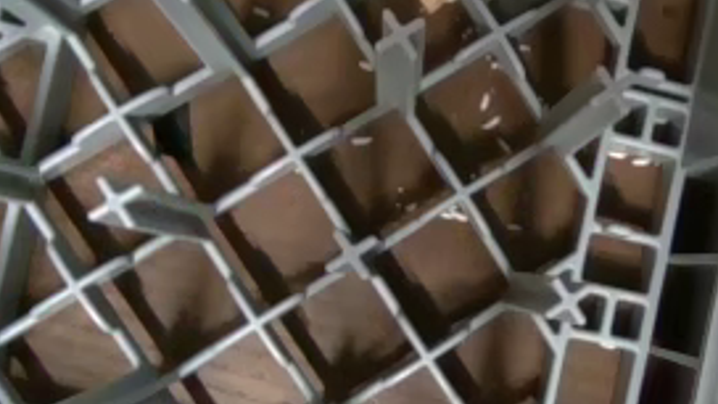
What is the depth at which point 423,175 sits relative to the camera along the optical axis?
0.970 ft

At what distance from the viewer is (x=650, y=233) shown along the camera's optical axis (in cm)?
28.2

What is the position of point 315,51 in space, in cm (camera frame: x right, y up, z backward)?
(-1.3, 5.0, -30.0)

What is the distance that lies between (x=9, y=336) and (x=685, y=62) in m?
0.23

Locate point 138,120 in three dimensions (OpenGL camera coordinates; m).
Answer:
(-0.066, 0.025, -0.289)

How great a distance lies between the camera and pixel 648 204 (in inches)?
11.30

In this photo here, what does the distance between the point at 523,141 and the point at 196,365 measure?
0.13 m

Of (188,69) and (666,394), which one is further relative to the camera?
(188,69)

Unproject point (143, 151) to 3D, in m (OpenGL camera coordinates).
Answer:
(-0.063, 0.015, -0.281)

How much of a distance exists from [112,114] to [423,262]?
10.6 cm

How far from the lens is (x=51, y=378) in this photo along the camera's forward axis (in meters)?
0.29

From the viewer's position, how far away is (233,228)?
296mm

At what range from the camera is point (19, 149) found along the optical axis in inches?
11.79

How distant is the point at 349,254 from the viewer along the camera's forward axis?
28.1cm

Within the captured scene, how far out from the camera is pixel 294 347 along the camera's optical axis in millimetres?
291

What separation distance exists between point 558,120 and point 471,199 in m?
0.04

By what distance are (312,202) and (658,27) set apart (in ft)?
0.44

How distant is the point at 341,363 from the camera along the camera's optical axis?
0.29 meters

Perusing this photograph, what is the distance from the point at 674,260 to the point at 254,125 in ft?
0.48

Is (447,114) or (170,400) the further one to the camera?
(447,114)

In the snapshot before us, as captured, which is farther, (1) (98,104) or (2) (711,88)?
(1) (98,104)
